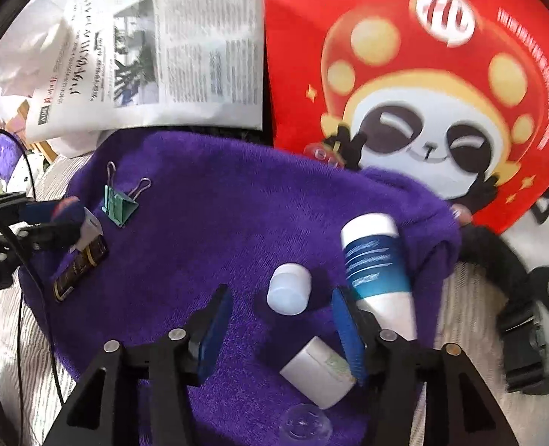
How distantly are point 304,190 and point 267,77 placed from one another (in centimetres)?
8.5

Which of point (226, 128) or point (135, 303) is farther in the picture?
point (226, 128)

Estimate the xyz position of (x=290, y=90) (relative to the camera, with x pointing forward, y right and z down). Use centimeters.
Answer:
(13.4, 1.0, -8.7)

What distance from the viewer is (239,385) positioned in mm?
108

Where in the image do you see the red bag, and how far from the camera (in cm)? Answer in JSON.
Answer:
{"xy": [428, 89], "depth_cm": 9.0}

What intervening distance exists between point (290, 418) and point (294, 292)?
0.254 feet

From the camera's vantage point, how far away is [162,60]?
134mm

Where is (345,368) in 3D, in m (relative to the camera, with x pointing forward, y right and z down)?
(0.091, 0.034, 0.070)

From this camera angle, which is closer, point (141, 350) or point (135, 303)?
point (141, 350)

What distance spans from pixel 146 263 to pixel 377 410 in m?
0.168

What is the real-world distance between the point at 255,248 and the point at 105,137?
285mm

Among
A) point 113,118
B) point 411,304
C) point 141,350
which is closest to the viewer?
point 141,350

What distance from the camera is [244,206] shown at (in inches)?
6.82

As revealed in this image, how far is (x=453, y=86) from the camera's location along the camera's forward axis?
0.080 meters

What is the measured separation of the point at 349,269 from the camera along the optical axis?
12.1 cm

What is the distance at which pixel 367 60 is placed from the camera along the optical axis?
3.79 inches

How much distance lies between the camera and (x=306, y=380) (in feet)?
0.296

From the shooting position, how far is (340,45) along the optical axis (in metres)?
0.096
